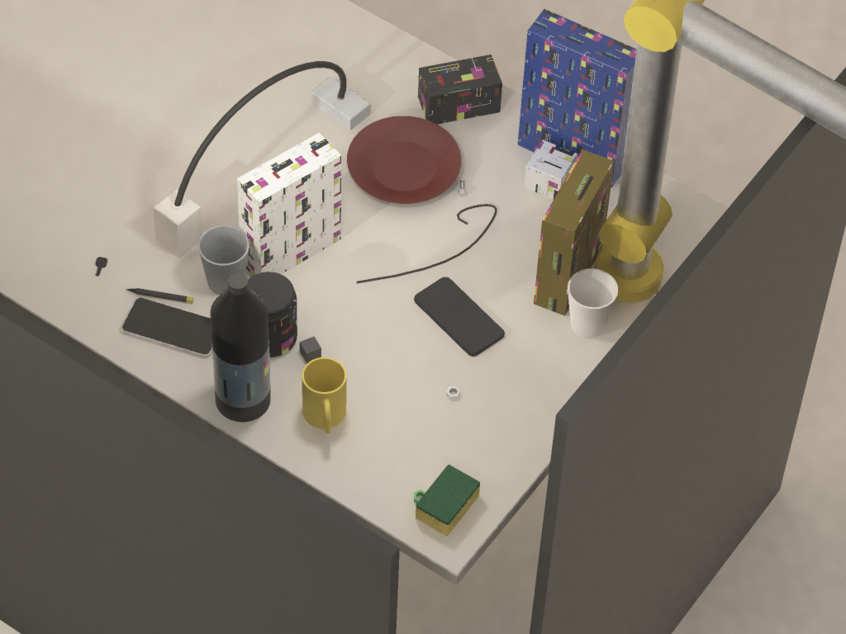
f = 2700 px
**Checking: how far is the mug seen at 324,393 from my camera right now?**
4.18 metres

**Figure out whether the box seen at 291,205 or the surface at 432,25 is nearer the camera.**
The box seen at 291,205

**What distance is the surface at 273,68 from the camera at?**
4.71 metres

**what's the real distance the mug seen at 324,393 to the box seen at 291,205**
0.33 metres

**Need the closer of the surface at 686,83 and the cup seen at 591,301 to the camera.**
The cup seen at 591,301

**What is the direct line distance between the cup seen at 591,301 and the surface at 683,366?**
0.45 metres

